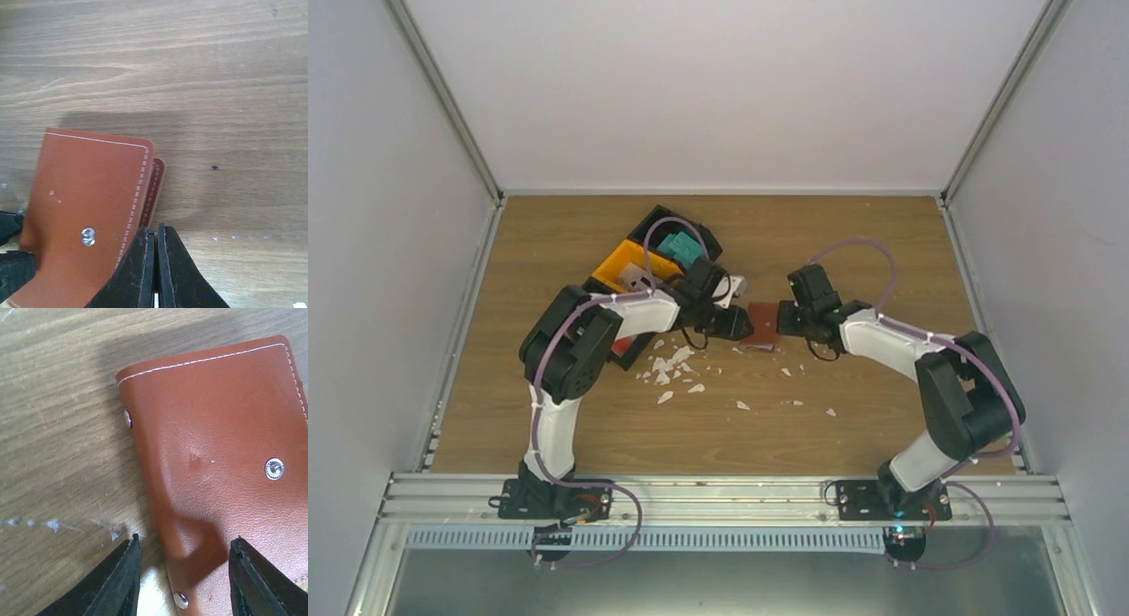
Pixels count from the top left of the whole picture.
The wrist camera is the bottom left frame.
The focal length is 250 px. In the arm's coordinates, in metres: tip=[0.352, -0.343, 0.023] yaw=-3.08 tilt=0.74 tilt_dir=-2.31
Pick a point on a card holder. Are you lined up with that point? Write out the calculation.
Card holder: at (234, 455)
Going straight down, the gripper lands at: (183, 555)
Offset right in the picture ≈ 0.019 m
Offset up in the picture ≈ 0.038 m
Picture right, in the arm's axes = (cos(yaw), sin(yaw)) = (cos(-3.08), sin(-3.08)) = (-0.998, -0.062)
Picture up, in the arm's axes = (-sin(yaw), cos(yaw)) = (0.062, -0.998)
Move = offset right × picture right + offset up × picture up = 0.019 × (-0.998, -0.062) + 0.038 × (0.062, -0.998) = (-0.017, -0.039) m
Goal = tip + move = (0.352, -0.343) + (-0.017, -0.039) = (0.335, -0.382) m
Length of the move = √((-0.017)² + (-0.039)²) = 0.043 m
Lined up (within 0.02 m)? 0.043 ≥ 0.02, so no
